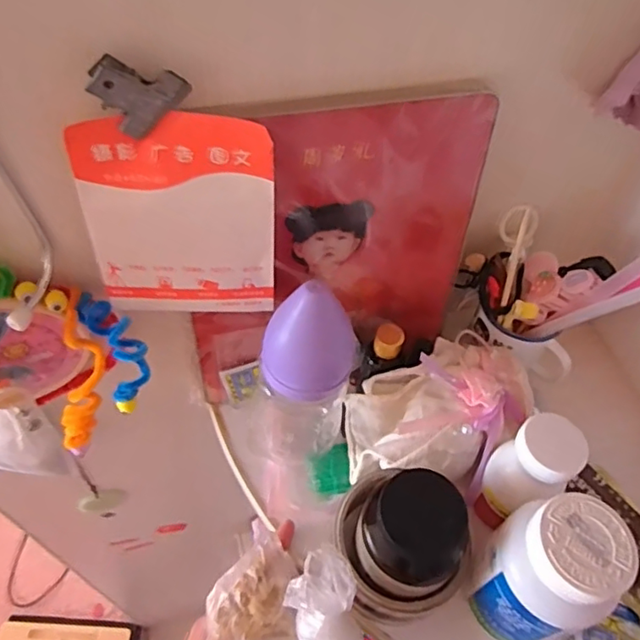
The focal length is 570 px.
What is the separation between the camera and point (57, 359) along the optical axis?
0.419m

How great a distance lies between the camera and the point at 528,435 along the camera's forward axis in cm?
35.8

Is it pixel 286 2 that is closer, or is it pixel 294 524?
pixel 286 2

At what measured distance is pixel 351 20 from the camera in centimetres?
28.4

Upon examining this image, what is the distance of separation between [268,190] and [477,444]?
0.233m

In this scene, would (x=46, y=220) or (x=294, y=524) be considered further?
(x=294, y=524)

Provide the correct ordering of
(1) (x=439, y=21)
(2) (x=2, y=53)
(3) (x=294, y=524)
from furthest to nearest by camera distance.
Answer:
(3) (x=294, y=524) > (1) (x=439, y=21) > (2) (x=2, y=53)

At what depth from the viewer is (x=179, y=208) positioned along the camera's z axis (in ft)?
1.050

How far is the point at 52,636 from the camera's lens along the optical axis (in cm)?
128.1

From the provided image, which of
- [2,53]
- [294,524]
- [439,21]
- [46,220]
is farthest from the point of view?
[294,524]

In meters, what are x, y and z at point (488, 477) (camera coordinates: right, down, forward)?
(0.115, 0.107, 0.401)

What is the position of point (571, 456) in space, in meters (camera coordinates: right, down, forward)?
(0.150, 0.081, 0.348)

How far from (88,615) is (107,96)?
4.643 ft

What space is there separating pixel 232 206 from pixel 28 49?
12.1 cm

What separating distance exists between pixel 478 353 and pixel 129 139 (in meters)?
0.291

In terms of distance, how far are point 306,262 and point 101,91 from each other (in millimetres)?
165

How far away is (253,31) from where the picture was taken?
0.277m

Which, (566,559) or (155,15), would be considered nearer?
(155,15)

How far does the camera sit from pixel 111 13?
9.95 inches

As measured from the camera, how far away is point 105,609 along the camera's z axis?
1.372 m

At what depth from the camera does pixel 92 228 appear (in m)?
0.326

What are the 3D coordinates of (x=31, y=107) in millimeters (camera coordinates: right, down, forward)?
(-142, -105, 276)

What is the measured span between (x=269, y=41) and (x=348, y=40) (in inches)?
1.65
